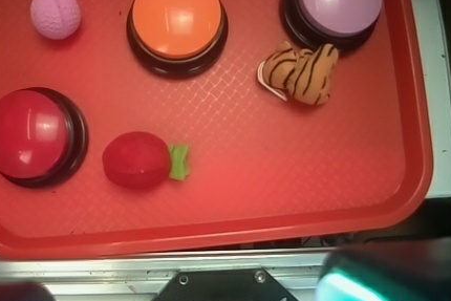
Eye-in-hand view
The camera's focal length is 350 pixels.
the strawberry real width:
1.7 in.
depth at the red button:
10.4 in.
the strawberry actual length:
2.6 in.
